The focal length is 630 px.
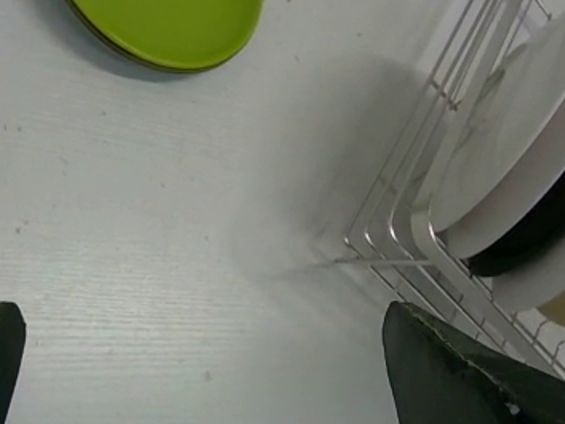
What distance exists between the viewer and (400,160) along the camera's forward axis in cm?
50.4

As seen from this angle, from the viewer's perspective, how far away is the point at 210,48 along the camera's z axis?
0.400 meters

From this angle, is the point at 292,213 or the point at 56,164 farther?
the point at 292,213

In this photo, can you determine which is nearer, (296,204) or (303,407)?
(303,407)

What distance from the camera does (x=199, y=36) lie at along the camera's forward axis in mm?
399

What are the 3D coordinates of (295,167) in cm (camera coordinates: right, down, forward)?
(0.8, -3.1, 44.2)

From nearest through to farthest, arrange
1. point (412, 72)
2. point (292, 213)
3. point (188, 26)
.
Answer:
point (188, 26) → point (292, 213) → point (412, 72)

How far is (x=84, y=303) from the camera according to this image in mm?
336

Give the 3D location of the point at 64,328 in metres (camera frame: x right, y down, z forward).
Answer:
(-0.118, 0.063, 0.326)

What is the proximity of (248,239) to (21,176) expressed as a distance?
0.147 m

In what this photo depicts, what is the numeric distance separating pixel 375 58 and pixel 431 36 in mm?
76

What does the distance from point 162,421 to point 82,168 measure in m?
0.152

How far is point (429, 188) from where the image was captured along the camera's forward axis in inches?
15.06

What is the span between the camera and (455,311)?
501mm

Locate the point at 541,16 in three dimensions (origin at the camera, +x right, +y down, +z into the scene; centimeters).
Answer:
(25.9, -19.5, 66.1)

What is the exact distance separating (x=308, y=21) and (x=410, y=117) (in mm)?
115

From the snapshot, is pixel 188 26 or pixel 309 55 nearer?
pixel 188 26

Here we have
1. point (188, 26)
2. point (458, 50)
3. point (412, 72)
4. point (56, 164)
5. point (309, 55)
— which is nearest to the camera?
point (56, 164)

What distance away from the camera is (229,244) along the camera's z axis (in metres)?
0.398

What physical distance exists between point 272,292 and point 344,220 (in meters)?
0.084

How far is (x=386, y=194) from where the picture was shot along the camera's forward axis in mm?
488

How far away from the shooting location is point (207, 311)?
379mm

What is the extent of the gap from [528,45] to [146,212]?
27.3 centimetres
